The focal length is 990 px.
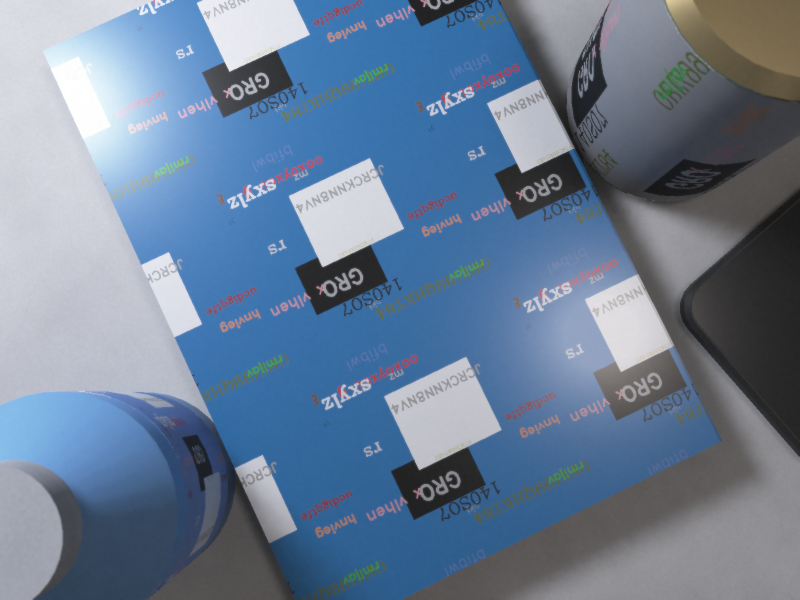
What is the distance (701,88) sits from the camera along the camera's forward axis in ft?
0.758

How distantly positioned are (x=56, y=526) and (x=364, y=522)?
0.125 metres

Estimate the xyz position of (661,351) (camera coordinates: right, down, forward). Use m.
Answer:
(0.082, 0.016, 0.312)

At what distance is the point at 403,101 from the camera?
31.9 centimetres

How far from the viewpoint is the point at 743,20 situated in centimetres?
21.6

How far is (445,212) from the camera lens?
315mm

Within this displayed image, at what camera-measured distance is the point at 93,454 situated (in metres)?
0.224

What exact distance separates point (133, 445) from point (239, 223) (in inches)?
3.97

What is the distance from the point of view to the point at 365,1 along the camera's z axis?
0.322 meters

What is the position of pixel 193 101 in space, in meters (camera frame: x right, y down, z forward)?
(-0.066, -0.064, 0.318)

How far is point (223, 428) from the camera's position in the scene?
0.308 metres

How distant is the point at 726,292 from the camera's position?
1.067 ft

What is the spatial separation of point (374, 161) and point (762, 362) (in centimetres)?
14.2

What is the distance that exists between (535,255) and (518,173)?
0.027 metres

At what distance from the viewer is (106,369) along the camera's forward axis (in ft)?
1.079

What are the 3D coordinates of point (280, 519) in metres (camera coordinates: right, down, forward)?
(-0.037, 0.068, 0.306)

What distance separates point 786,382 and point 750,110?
0.410 feet

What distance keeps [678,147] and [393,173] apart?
0.091 metres
